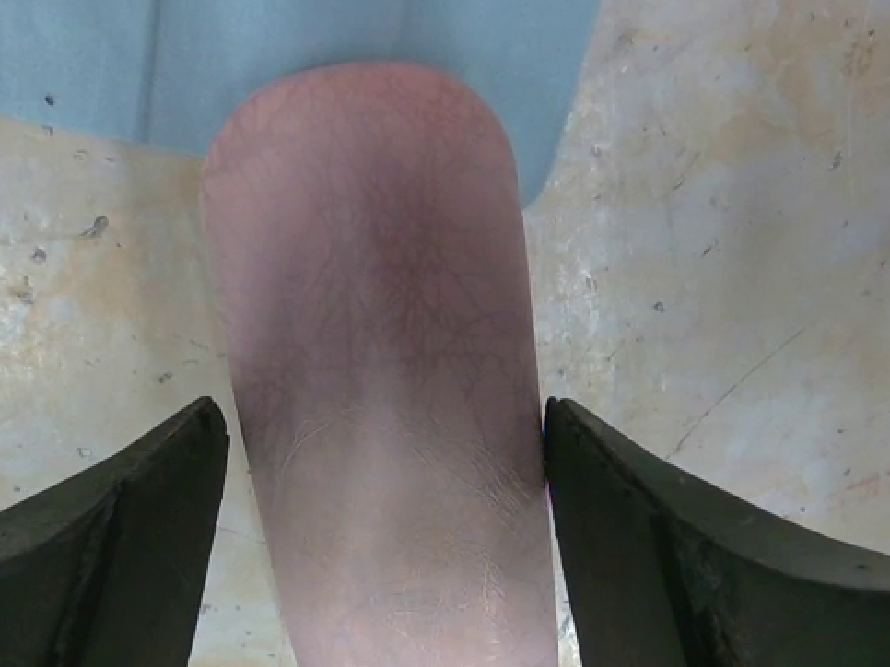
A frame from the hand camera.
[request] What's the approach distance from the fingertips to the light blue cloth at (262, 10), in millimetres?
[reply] I'd say 62 millimetres.
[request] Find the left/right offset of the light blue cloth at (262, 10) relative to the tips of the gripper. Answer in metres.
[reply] 0.026 metres to the left, roughly.
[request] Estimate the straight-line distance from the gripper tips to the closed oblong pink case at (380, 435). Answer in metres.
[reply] The fingertips are 0.011 metres from the closed oblong pink case at (380, 435).
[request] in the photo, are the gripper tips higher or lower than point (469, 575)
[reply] The gripper tips are higher in the photo.
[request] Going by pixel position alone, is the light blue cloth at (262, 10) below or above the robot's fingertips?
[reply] In the photo, the light blue cloth at (262, 10) is above the robot's fingertips.
